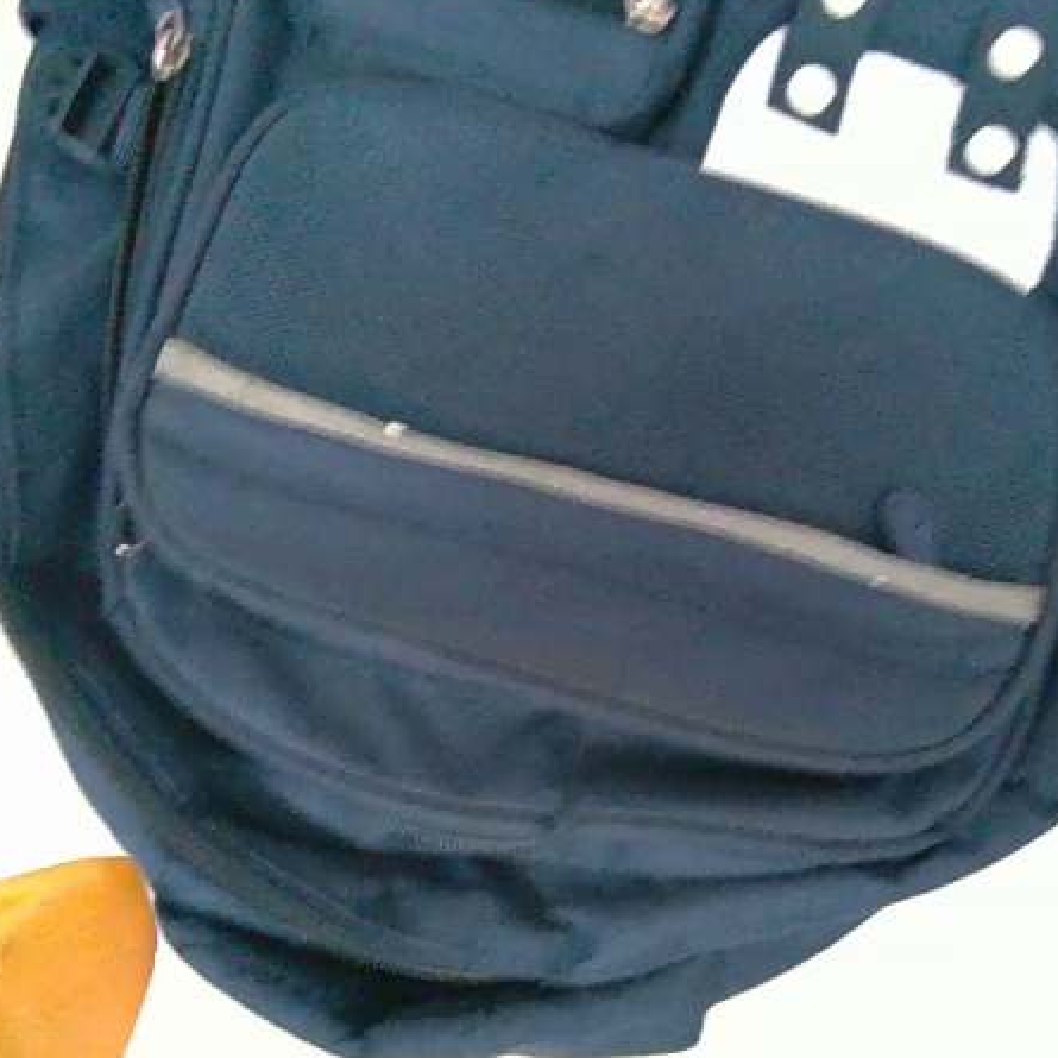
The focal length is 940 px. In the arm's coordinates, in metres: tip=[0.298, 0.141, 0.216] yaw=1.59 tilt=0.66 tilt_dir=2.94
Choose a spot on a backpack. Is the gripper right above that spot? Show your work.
Backpack: pixel (576, 555)
Spot straight below the gripper: (517, 807)
Offset right in the image ≈ 0.013 m
Offset up in the image ≈ 0.060 m
Image right, in the arm's axes = (cos(yaw), sin(yaw)) = (cos(1.59), sin(1.59)) = (-0.019, 1.000)
Image up, in the arm's axes = (-sin(yaw), cos(yaw)) = (-1.000, -0.019)
Move = offset right · image right + offset up · image up = 0.013 · (-0.019, 1.000) + 0.060 · (-1.000, -0.019) = (-0.060, 0.012) m
Goal = tip + move = (0.298, 0.141) + (-0.060, 0.012) = (0.238, 0.153) m
Length of the move = √((-0.060)² + 0.012²) = 0.061 m
Lined up (within 0.02 m)? 0.061 ≥ 0.02, so no
